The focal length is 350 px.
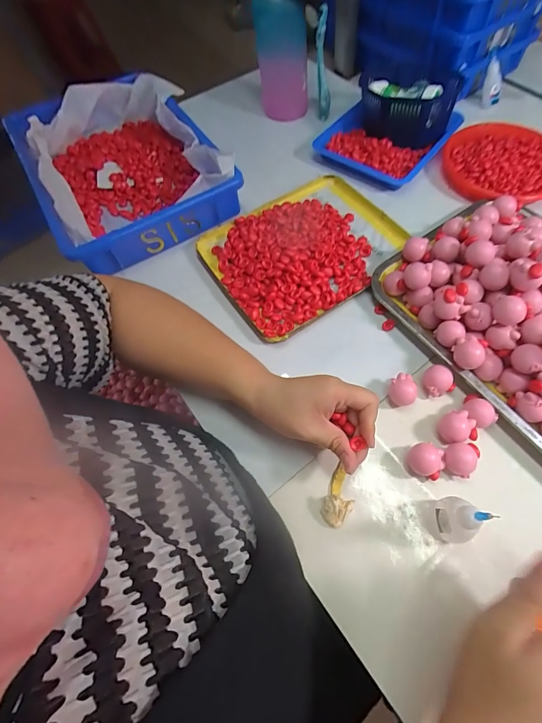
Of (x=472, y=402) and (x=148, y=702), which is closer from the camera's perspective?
(x=148, y=702)

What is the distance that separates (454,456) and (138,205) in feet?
1.80

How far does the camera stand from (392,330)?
410 mm

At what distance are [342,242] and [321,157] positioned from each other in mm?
194

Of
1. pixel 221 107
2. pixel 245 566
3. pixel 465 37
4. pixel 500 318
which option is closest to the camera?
pixel 245 566

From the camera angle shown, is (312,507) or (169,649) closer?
(169,649)

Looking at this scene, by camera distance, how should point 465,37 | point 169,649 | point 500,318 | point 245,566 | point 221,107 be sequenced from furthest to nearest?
1. point 221,107
2. point 465,37
3. point 500,318
4. point 245,566
5. point 169,649

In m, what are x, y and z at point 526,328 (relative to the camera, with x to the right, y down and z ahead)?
(0.260, -0.034, 0.331)

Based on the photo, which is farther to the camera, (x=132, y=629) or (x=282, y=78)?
(x=282, y=78)

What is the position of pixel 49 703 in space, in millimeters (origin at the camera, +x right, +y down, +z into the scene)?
(-83, 130, 149)

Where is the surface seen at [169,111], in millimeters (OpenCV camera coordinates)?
(-155, -394, 556)

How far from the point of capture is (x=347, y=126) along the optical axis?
0.59 metres

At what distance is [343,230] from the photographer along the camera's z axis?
19.01 inches

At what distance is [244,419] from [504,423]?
0.27 metres

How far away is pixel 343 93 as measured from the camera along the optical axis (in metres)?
0.67

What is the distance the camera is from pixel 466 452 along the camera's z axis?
12.51 inches

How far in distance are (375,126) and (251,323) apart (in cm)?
41.7

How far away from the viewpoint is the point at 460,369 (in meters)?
0.36

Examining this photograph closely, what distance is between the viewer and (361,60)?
71.8 centimetres

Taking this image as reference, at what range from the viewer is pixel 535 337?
32.4 cm

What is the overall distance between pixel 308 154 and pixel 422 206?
0.21 metres

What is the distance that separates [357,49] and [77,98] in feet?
1.85

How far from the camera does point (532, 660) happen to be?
7.42 inches
